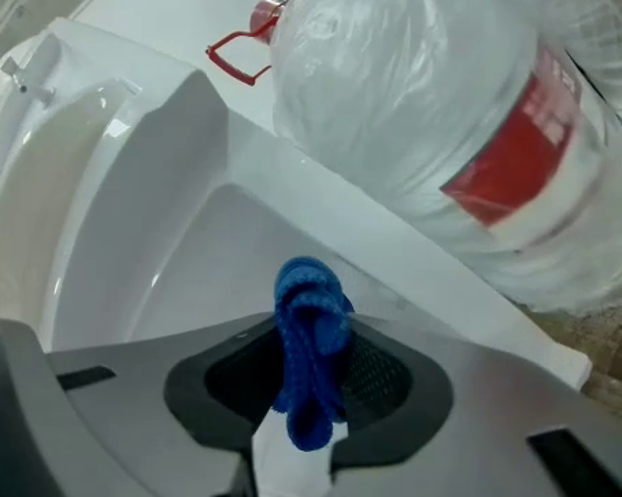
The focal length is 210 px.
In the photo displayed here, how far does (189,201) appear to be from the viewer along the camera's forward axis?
114 mm

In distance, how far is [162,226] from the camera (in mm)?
112

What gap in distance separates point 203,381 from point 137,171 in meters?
0.099

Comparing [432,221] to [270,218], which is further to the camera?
[432,221]

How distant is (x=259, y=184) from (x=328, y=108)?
0.078 meters

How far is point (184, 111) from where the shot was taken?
83mm

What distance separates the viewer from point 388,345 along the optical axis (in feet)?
0.242

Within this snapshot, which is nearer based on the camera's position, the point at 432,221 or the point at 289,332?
the point at 289,332

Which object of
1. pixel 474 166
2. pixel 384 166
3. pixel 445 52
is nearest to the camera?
pixel 445 52

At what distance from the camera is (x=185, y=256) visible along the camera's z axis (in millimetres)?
119

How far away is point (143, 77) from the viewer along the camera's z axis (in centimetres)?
6.5

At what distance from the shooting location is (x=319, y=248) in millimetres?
116

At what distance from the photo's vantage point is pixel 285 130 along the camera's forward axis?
16.7 cm

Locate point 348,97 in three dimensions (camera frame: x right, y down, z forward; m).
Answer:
(0.025, -0.100, 0.115)

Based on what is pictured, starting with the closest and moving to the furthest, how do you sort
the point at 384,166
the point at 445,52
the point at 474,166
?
the point at 445,52
the point at 474,166
the point at 384,166

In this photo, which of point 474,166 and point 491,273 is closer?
point 474,166

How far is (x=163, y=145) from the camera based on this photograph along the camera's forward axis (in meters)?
0.087

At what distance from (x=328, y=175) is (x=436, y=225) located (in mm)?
117

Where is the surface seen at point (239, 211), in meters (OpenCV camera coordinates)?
(-0.042, -0.021, 0.117)

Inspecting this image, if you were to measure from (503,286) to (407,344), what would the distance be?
0.209 metres

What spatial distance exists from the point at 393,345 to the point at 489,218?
0.135m

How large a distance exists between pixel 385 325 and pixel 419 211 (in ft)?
0.383

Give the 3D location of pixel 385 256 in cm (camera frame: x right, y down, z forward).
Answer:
(4.3, 0.5, 11.6)
